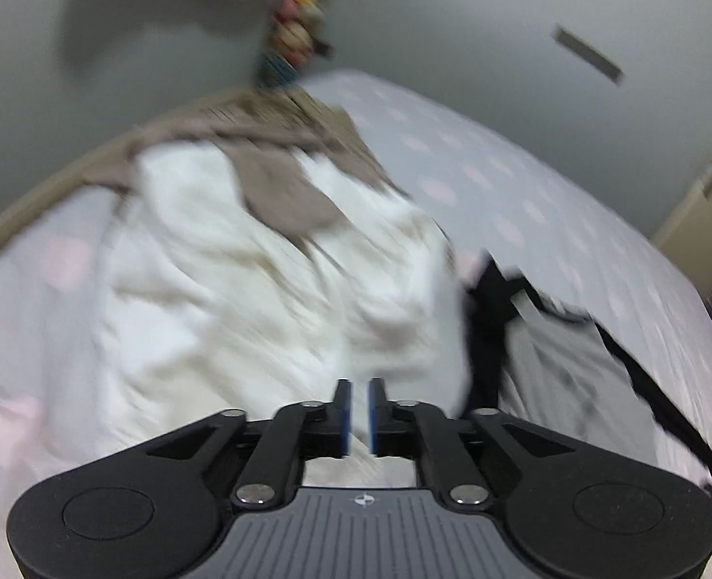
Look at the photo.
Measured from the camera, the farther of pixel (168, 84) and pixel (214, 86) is pixel (214, 86).
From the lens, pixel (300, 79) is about 5 ft away.
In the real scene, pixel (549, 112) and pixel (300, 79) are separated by 4 ft, point to point.
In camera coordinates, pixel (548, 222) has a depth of 2 ft.
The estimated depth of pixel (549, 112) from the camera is 5 ft.
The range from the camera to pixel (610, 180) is 5 ft.
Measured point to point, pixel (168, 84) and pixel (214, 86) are 1 ft apart.
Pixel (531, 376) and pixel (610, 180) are 5 ft apart.
